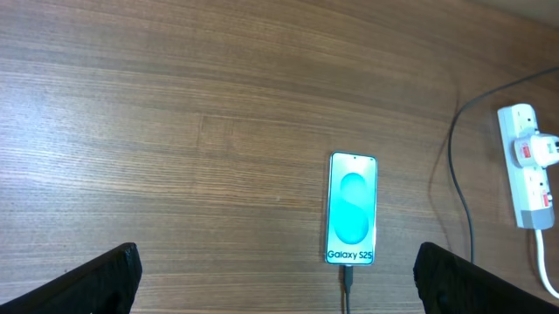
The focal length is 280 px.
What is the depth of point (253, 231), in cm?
34.4
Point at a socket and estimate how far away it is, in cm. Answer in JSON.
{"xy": [533, 199], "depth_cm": 45.1}
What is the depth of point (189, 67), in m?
0.348
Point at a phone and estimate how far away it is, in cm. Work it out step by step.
Pixel: (352, 186)
Edges: (349, 264), (353, 155)
Size in the image = √((353 - 349)² + (264 - 155)²) = 109 px
True size ≈ 14.4 cm
Depth = focal length · true size / size in the image = 280 · 14.4 / 109 = 37.0 cm
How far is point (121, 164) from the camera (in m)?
0.313
